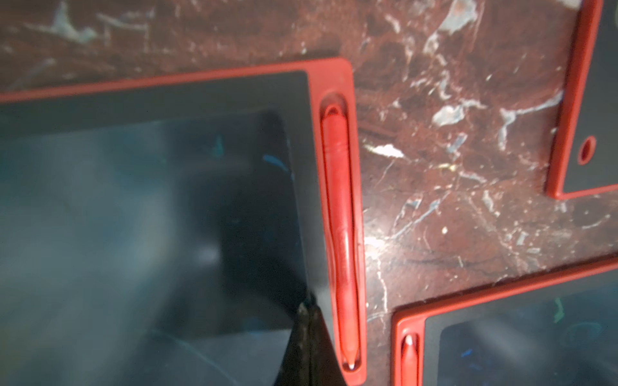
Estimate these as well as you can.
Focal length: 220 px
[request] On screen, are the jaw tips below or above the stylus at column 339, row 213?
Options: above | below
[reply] below
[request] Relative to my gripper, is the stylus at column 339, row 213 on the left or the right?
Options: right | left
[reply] right
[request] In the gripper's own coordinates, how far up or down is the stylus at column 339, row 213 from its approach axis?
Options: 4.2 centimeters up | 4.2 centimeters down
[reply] 4.2 centimeters up
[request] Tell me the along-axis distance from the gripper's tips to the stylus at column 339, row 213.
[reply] 1.1 centimeters.
